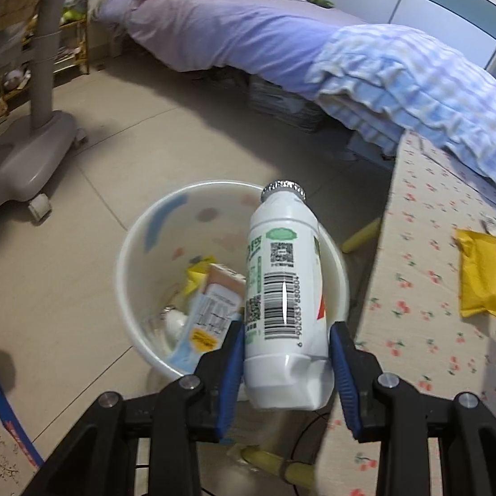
> Is the horizontal gap from the yellow wrapper at (484,283) to the left edge bigger than half the image width?
Yes.
> Which one, the white plastic bottle at (287,370) or the yellow wrapper at (484,283), is not the leftmost of the two?
The yellow wrapper.
> If this picture were rotated 90 degrees clockwise, which of the white plastic bottle at (287,370) or the yellow wrapper at (484,283) would be further left?
The white plastic bottle.
> Someone says the white plastic bottle at (287,370) is nearer to the camera than the yellow wrapper at (484,283). Are they right?
Yes.
> To get the yellow wrapper at (484,283) sharp after focusing on the white plastic bottle at (287,370), would the focus have to move closer in?
No.
